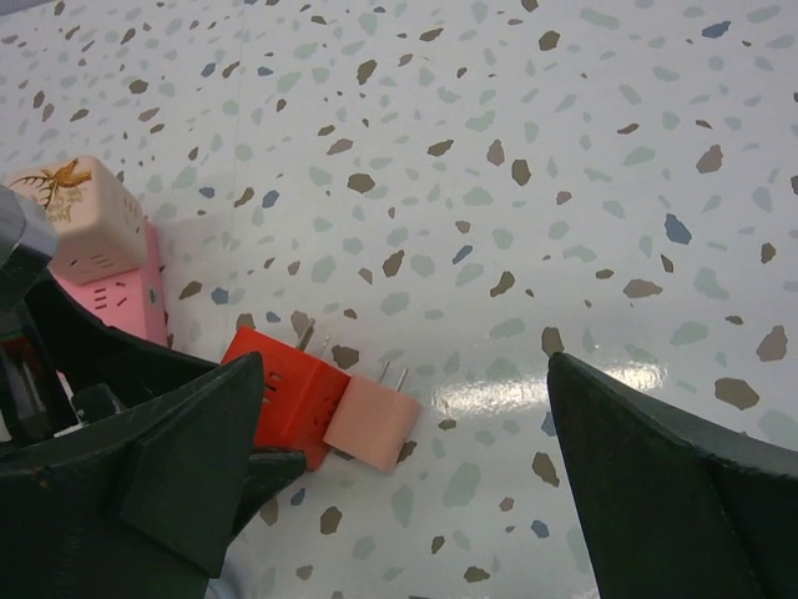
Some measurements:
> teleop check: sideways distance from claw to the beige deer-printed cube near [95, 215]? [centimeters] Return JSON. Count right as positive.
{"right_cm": -18.4}
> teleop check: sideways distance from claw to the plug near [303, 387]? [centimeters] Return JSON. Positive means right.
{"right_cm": -5.3}
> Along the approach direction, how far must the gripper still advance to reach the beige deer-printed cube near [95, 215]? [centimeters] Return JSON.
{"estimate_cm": 14.3}
